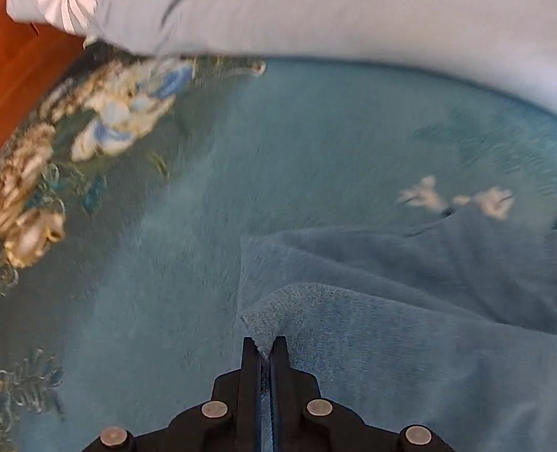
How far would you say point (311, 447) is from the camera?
63mm

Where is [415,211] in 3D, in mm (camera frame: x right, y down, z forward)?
(91, -11, 200)

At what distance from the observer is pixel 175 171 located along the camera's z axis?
273mm

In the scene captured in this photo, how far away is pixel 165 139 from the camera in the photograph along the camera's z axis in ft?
0.991

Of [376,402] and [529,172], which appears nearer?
[376,402]

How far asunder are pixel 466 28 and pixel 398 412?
1.054 ft

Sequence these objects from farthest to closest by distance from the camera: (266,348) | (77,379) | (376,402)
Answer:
(77,379) > (376,402) > (266,348)

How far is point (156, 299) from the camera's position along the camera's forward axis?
21.2cm

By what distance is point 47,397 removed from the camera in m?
0.187

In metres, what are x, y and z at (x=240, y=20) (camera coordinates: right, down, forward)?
(-0.040, -0.248, 0.325)

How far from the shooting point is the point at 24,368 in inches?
8.16

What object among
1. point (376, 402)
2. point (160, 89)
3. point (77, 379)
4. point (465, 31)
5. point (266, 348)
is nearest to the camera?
point (266, 348)

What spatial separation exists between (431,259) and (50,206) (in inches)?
15.24

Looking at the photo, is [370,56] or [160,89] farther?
[160,89]

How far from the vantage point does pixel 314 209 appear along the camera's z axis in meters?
0.219

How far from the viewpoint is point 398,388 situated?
138 millimetres

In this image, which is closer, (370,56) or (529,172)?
(529,172)

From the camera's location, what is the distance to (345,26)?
0.279 metres

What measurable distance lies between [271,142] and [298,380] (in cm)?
20.7

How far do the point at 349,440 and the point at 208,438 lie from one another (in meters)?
0.033

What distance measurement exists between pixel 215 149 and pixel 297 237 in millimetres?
126

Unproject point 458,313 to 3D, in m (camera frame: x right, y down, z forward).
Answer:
(0.102, 0.046, 0.155)

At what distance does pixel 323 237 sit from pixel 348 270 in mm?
28
